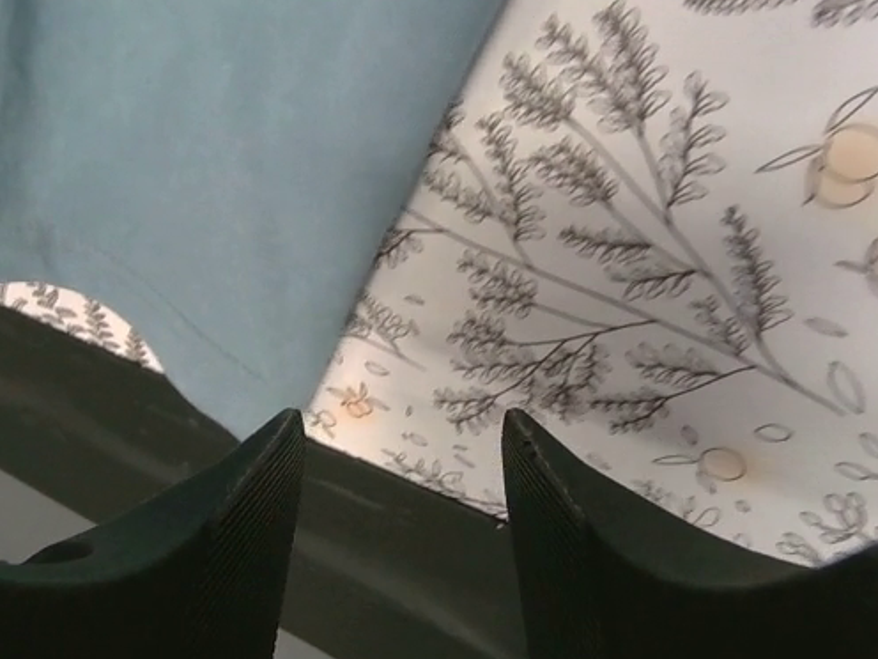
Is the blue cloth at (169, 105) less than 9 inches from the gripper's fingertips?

yes

